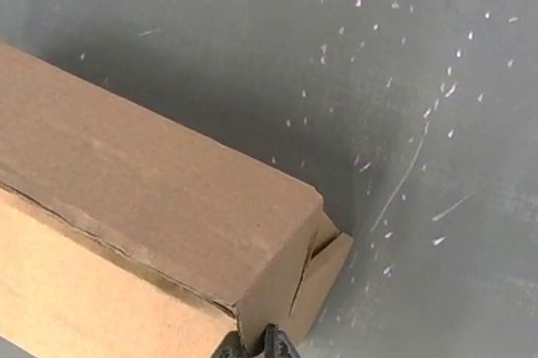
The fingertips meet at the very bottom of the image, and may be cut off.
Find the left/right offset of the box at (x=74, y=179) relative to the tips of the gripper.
left 5 centimetres
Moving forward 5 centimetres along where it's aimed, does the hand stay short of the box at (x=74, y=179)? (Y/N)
N
